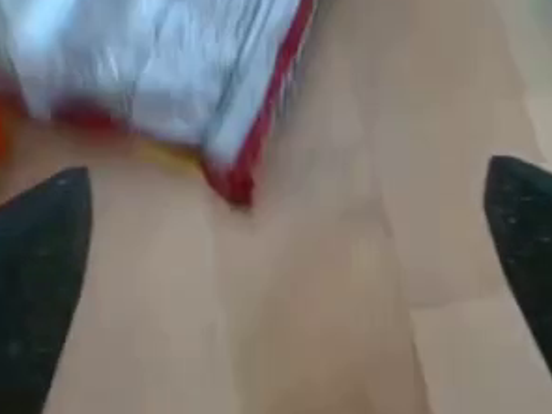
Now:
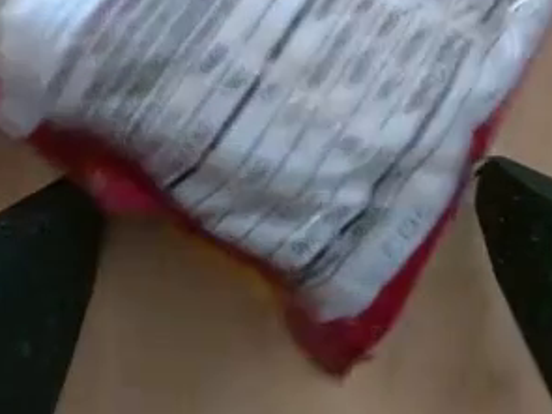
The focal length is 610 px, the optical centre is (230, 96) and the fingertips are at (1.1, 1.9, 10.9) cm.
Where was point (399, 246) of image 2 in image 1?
[247, 113]
